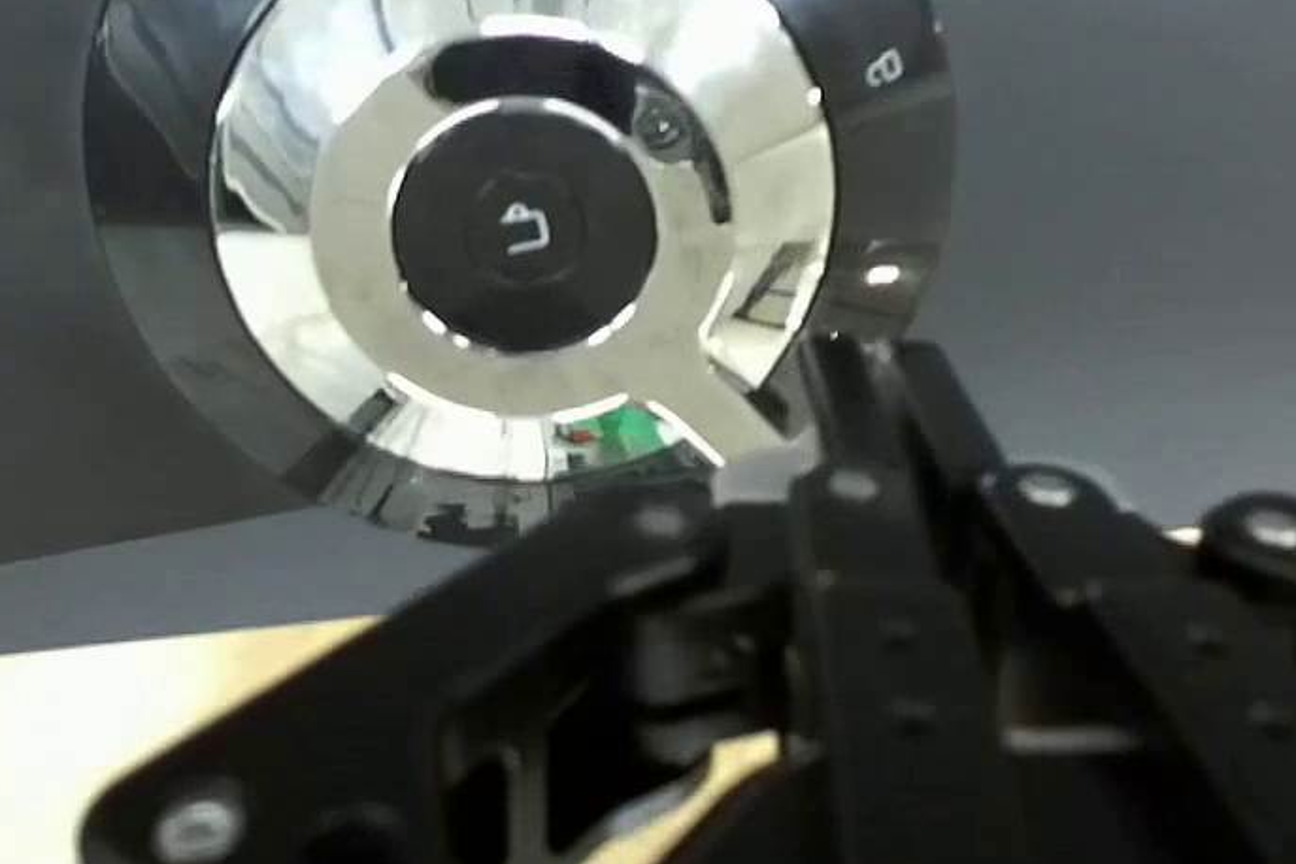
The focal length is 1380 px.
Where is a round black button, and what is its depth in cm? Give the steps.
Pixel: (521, 208)
Opposite edges: (393, 231), (655, 231)
Size in the image = 655 - 393 = 262 px
Physical size: about 3.9 cm
Distance from the camera = focal length * physical size / size in the image = 1380 * 3.9 / 262 = 20.5 cm
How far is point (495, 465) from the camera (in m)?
0.230
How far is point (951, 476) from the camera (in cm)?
13.9
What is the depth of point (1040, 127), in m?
0.538
